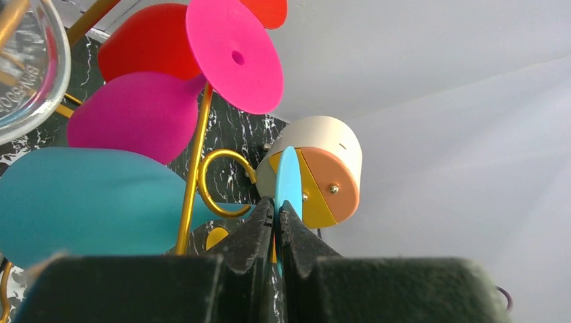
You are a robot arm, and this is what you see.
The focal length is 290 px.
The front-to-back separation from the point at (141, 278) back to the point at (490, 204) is 80.0 centimetres.
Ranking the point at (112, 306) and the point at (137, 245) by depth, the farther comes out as the point at (137, 245).
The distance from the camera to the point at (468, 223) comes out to 85.3 centimetres.
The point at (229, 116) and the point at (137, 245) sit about 60.1 centimetres from each other.
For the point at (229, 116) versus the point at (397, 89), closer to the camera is the point at (229, 116).
